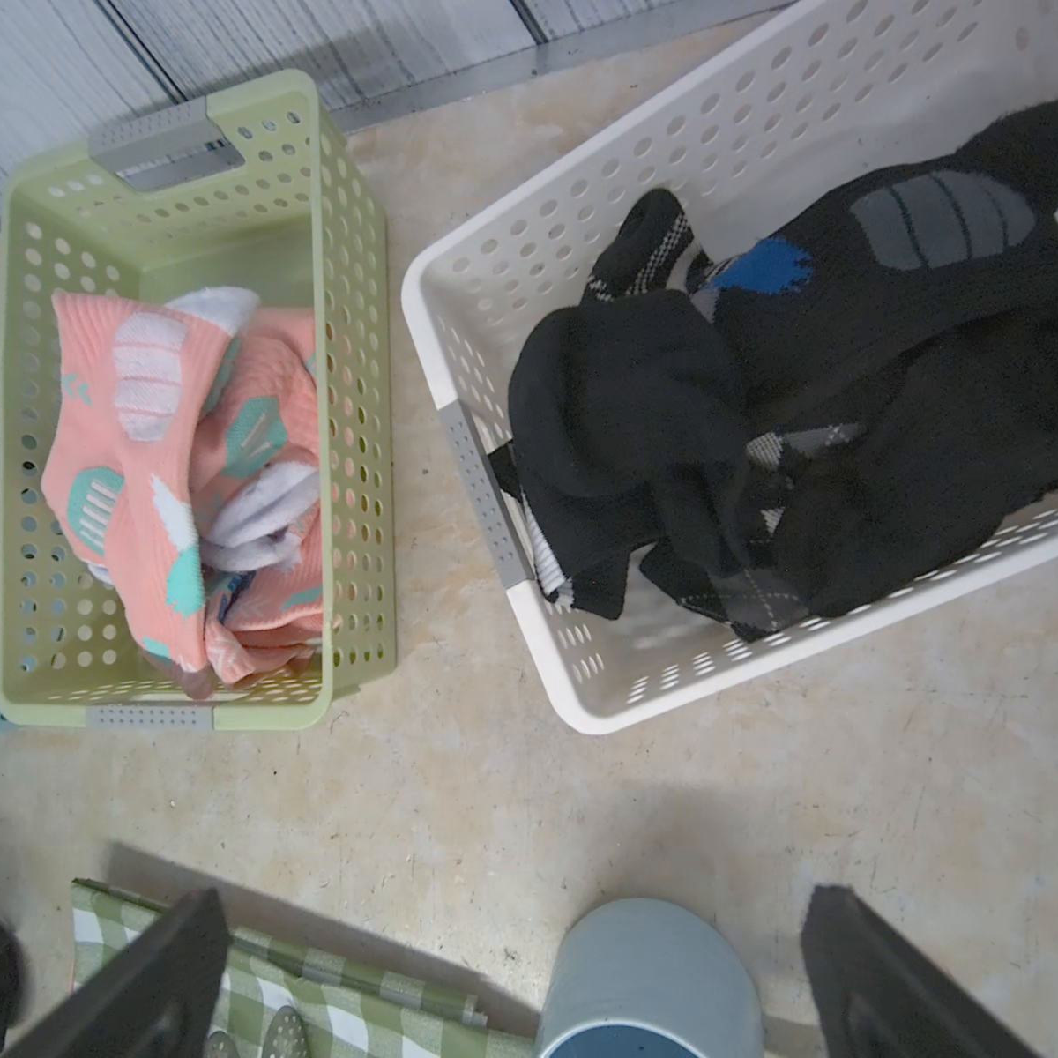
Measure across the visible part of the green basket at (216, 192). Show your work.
Physical size ≈ 29.7 cm
Edge pixels: (195, 100), (195, 726)
Apparent size = 726 - 100 = 626 px
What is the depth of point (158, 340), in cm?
28.0
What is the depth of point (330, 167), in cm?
29.1
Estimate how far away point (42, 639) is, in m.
0.337
